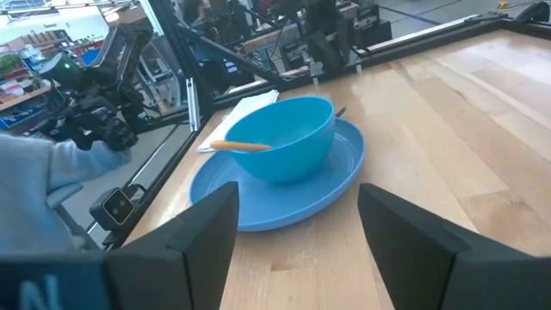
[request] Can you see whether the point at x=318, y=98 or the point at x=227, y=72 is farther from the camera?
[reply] Of the point at x=318, y=98 and the point at x=227, y=72, the camera is farther from the point at x=227, y=72.
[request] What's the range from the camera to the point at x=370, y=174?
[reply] The z-distance from the camera to the point at x=370, y=174 is 13.6 in.
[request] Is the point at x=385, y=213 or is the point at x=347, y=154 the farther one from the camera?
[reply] Of the point at x=385, y=213 and the point at x=347, y=154, the one with the larger depth is the point at x=347, y=154.
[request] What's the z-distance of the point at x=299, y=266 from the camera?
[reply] From where the picture was taken, the point at x=299, y=266 is about 10.5 in away.
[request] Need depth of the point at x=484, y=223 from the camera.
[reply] The distance between the lens and the point at x=484, y=223 is 9.4 in.
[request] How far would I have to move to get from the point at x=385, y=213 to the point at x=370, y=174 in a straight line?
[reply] Straight-line distance, the point at x=385, y=213 to the point at x=370, y=174: 10.8 in.
